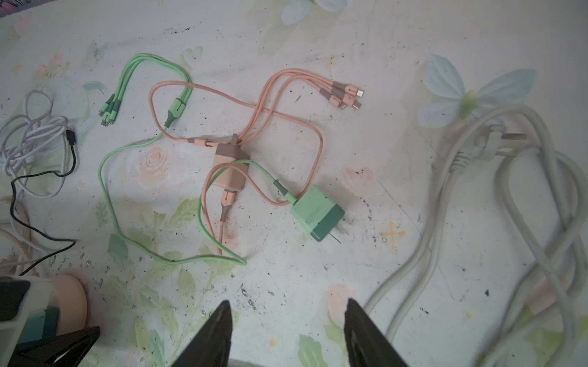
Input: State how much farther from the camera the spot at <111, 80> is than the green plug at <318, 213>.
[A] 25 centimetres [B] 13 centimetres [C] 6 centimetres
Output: [B]
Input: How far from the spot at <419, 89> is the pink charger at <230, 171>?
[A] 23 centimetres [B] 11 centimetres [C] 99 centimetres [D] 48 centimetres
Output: [A]
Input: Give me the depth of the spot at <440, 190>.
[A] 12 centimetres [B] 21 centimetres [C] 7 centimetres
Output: [B]
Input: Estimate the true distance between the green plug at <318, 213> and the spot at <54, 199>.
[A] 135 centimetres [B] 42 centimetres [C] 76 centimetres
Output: [B]
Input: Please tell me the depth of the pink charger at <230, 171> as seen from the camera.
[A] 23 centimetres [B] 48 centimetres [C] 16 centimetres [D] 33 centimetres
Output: [A]
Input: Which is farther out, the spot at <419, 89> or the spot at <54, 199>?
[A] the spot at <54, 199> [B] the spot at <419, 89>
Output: [A]
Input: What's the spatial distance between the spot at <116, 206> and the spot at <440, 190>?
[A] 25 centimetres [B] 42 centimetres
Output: [B]
